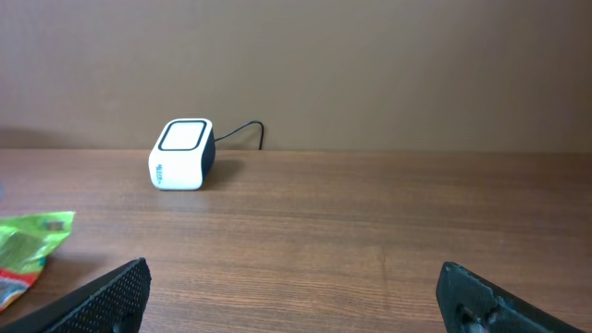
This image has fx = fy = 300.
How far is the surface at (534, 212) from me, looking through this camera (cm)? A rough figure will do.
42
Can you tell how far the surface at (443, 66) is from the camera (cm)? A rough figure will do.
53
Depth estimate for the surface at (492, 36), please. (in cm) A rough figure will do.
50
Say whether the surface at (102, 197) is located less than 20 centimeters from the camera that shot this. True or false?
False
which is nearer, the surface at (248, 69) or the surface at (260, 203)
surface at (260, 203)
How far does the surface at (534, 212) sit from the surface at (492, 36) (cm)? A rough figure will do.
30
